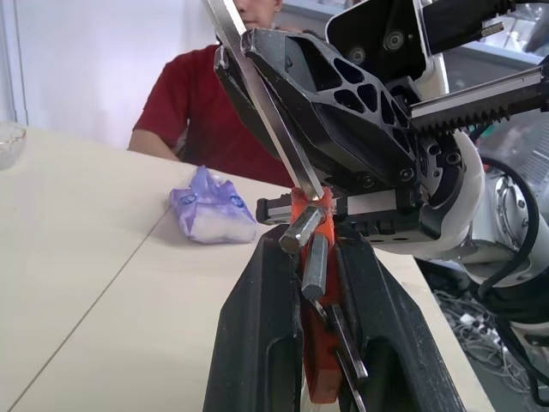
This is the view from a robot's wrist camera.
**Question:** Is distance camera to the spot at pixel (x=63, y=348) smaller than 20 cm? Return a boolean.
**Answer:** false

